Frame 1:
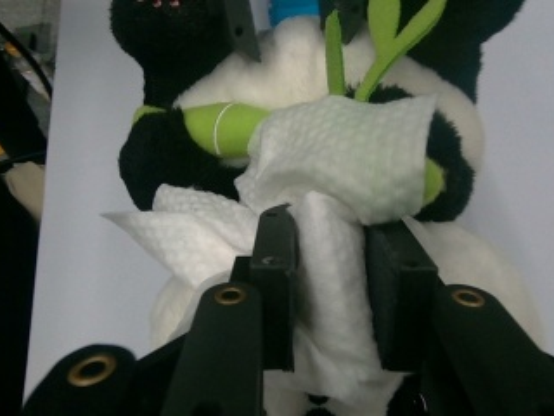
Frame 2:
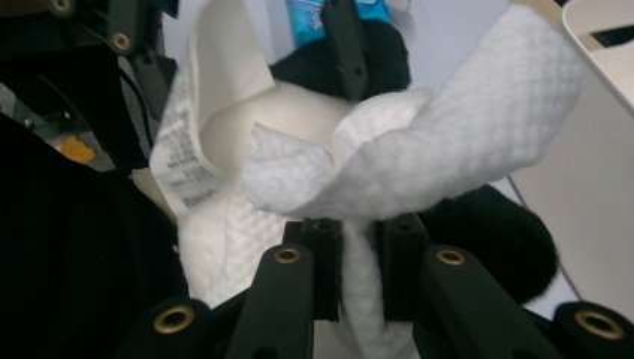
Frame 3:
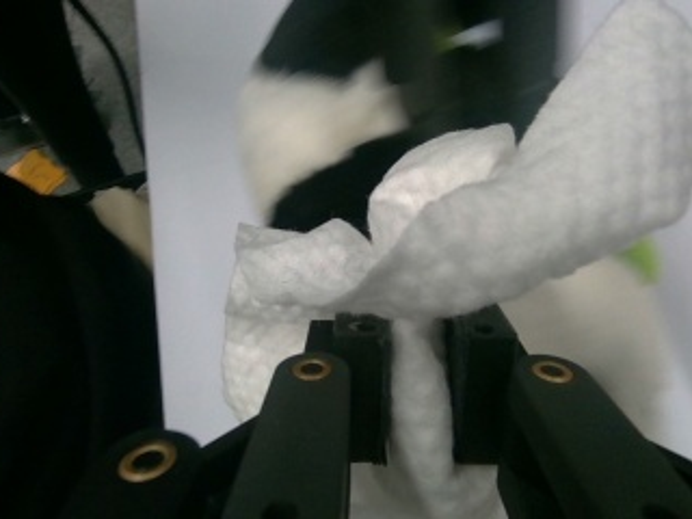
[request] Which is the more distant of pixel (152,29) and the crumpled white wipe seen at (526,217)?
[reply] Pixel (152,29).
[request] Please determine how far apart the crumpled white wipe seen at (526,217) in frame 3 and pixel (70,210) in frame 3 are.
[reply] ~40 centimetres.
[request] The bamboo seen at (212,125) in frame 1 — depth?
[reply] ~13 centimetres.
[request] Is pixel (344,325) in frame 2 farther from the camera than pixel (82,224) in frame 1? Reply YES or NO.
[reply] NO.
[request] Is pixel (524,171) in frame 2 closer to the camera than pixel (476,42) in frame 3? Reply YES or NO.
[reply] NO.
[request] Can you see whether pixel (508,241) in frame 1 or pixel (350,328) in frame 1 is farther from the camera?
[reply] Pixel (508,241) in frame 1.
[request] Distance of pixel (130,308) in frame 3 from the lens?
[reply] ~35 centimetres.
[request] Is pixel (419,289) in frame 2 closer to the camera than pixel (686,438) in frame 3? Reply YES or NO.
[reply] YES.
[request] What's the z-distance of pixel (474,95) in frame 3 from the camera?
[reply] ~12 centimetres.
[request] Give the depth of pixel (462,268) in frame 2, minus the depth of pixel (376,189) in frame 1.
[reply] -2 centimetres.
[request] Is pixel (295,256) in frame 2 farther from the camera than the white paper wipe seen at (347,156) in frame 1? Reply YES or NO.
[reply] NO.
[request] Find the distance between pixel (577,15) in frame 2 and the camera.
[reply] ~26 centimetres.
